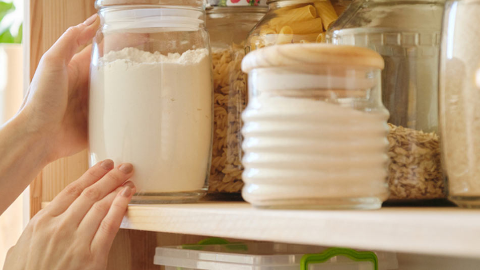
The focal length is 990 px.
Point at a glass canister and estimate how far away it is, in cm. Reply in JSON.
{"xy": [152, 82], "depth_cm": 86.2}
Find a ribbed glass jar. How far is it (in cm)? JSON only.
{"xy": [315, 128], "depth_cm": 72.5}
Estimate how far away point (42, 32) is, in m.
1.063
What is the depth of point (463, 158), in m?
0.724
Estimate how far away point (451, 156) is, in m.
0.735
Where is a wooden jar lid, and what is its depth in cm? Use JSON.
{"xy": [312, 56], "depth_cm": 72.9}
